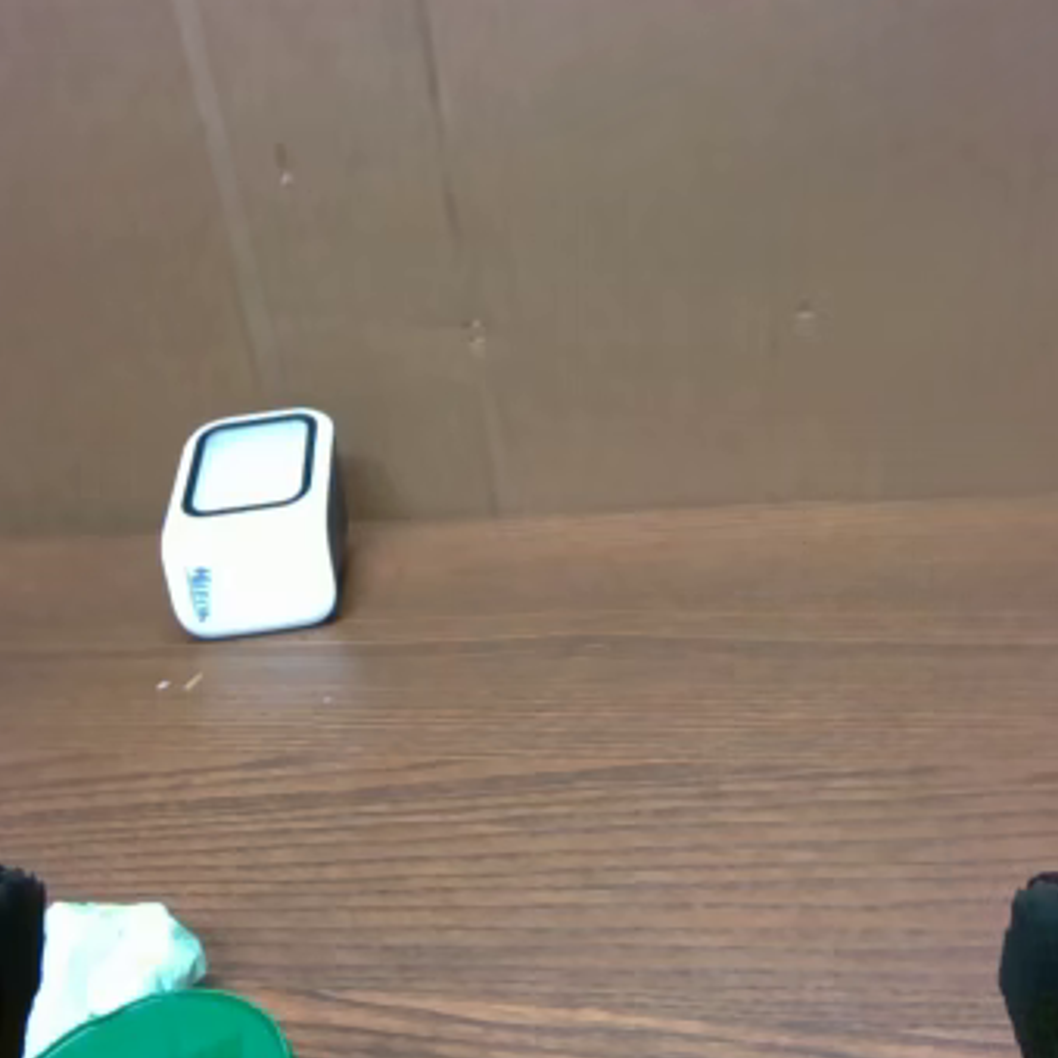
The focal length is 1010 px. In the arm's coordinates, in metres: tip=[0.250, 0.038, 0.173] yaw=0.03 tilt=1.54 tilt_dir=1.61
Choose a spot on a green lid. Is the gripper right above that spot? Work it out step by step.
Green lid: at (185, 1053)
Going straight down, the gripper lands: below the picture
Offset right in the picture ≈ -0.085 m
Offset up in the picture ≈ 0.071 m
Picture right, in the arm's axes = (cos(yaw), sin(yaw)) = (cos(0.03), sin(0.03)) = (1.000, 0.030)
Picture up, in the arm's axes = (-sin(yaw), cos(yaw)) = (-0.030, 1.000)
Move = offset right × picture right + offset up × picture up = -0.085 × (1.000, 0.030) + 0.071 × (-0.030, 1.000) = (-0.087, 0.068) m
Goal = tip + move = (0.250, 0.038) + (-0.087, 0.068) = (0.163, 0.106) m
Length of the move = √((-0.087)² + 0.068²) = 0.110 m
Lined up (within 0.02 m)? 0.110 ≥ 0.02, so no
